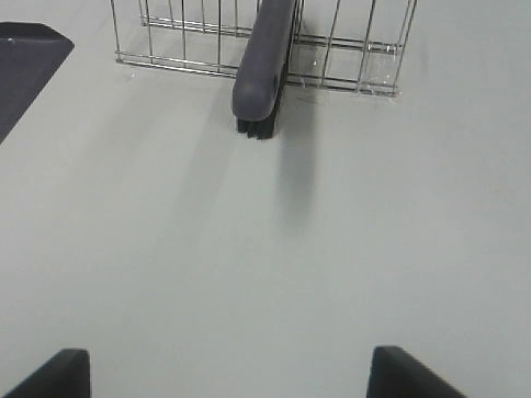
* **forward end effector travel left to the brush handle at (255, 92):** 0.26 metres
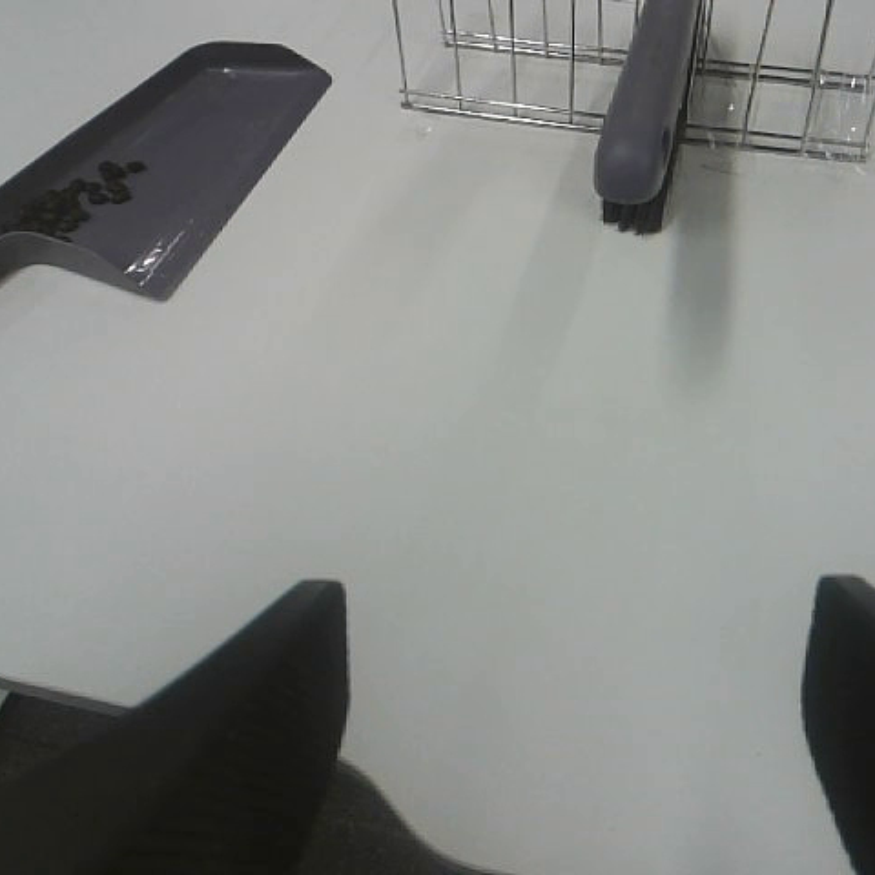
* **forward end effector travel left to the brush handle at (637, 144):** 0.26 metres
